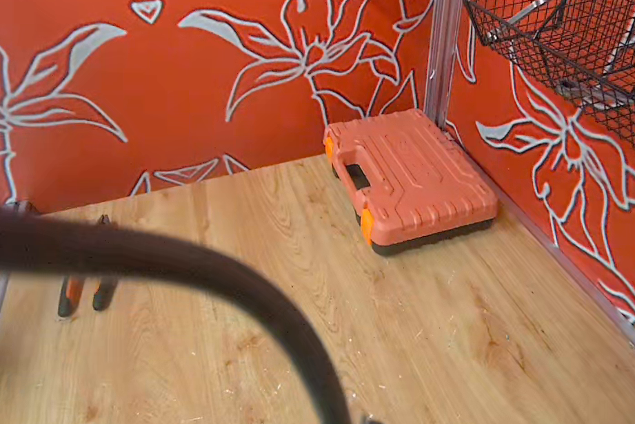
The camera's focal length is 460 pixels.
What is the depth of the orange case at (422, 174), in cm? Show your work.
Real size ≈ 19.5 cm
Edges: (347, 188), (473, 165)
Size in the image = sqrt((473 - 347)^2 + (188 - 165)^2) = 128 px
Depth = focal length * real size / size in the image = 460 * 19.5 / 128 = 70.1 cm
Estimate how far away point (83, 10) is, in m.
0.63
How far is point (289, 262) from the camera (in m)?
0.64
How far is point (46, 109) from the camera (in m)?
0.68
